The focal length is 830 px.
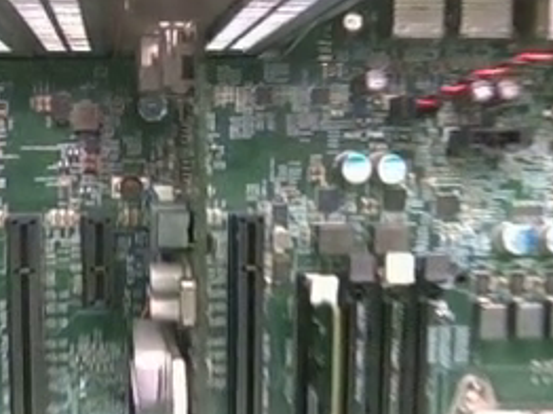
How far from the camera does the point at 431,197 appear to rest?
24.4 cm

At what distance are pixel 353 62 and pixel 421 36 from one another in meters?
0.02

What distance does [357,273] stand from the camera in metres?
0.22

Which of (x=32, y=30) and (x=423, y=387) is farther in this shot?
(x=423, y=387)

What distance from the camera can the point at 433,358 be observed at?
248mm

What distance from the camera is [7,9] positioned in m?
0.14

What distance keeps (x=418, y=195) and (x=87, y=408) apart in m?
0.11

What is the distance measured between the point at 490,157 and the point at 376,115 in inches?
1.37

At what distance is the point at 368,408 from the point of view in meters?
0.24

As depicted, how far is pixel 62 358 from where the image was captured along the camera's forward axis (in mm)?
228

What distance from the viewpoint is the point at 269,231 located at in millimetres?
236

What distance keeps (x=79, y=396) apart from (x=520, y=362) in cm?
12.8

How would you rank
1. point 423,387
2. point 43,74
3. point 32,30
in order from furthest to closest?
1. point 423,387
2. point 43,74
3. point 32,30

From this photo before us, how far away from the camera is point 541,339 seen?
253mm

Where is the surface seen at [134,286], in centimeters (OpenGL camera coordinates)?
(-4.0, -2.2, -23.0)

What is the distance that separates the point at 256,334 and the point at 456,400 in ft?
0.21

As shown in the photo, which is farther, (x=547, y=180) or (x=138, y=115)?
(x=547, y=180)

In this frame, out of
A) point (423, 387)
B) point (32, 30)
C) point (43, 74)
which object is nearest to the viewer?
point (32, 30)

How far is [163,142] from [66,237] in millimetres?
38

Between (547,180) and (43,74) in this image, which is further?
(547,180)

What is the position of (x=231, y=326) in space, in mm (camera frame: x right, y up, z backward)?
(-13, -33, -233)

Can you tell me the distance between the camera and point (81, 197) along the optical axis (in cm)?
22.6

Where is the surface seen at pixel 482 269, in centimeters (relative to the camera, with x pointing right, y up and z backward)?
(5.8, -1.8, -24.9)
